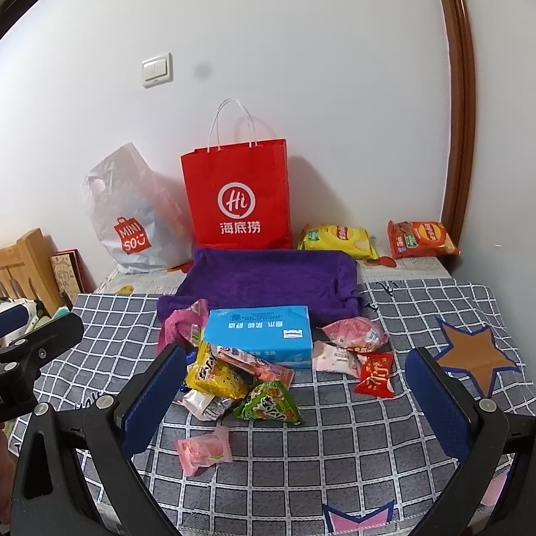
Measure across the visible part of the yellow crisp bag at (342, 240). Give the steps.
Real span ≈ 16.8 cm
Edges: (302, 233), (370, 245)
Span in the image = sqrt((370 - 302)^2 + (245 - 233)^2) = 69 px
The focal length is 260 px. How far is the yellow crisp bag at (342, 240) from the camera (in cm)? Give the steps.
Distance = focal length * real span / span in the image = 260 * 16.8 / 69 = 63.3 cm
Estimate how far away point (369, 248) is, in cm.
61.3
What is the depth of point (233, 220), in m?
0.573
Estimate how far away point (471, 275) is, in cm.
61.4
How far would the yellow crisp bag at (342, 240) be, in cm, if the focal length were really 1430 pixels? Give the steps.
Distance = focal length * real span / span in the image = 1430 * 16.8 / 69 = 348.2 cm
